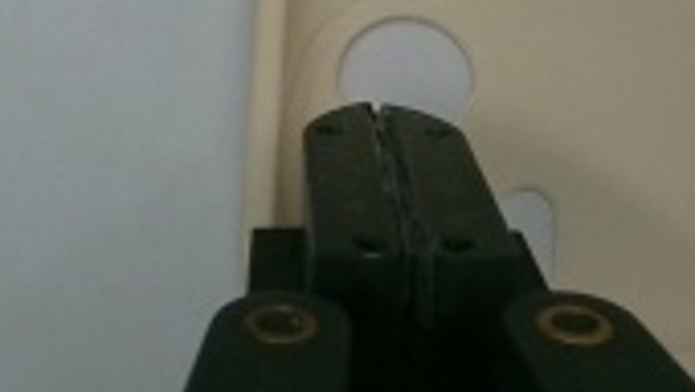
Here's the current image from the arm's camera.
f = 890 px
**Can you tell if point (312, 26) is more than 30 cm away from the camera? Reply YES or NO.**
NO.

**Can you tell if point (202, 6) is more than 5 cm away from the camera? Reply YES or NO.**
YES.

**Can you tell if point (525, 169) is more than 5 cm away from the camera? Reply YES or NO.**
YES.

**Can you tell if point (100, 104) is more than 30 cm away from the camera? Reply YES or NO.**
NO.

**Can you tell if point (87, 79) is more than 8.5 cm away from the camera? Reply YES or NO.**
YES.

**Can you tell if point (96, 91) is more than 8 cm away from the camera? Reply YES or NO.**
YES.

